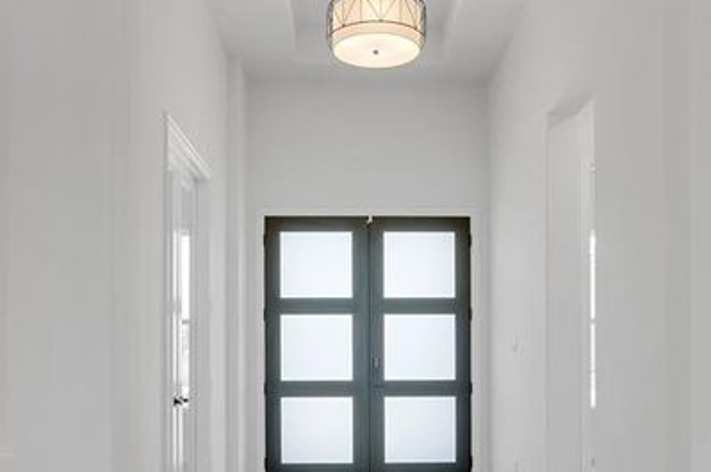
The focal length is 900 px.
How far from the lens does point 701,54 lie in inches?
111

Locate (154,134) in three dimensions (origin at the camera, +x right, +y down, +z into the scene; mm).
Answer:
(-941, -462, 4336)

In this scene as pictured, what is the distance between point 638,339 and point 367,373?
12.9 ft

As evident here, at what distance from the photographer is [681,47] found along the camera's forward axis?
291 centimetres

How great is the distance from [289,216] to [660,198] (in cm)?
439

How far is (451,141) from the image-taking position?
762cm

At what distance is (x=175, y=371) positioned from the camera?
5045 mm

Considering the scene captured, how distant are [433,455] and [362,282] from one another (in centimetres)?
157

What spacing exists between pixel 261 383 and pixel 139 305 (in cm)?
380

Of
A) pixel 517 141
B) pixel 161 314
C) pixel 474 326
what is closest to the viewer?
pixel 161 314

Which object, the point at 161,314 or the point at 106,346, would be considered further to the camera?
the point at 161,314

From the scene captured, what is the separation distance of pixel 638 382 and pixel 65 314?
230 cm

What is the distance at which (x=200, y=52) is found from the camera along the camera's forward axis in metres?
5.69

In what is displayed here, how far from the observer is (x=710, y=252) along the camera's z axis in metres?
2.74

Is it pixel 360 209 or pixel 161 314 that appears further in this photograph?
pixel 360 209

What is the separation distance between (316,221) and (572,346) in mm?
2985

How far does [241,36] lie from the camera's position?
6.60 meters

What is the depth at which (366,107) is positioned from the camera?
25.0ft

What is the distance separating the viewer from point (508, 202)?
21.6 ft

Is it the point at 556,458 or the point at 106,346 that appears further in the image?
the point at 556,458

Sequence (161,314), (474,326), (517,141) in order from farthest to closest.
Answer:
(474,326) → (517,141) → (161,314)

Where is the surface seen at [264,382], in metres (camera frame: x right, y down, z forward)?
(-0.75, 1.22, 7.39)

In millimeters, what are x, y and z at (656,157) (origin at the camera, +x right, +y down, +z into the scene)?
(1182, -299, 3572)
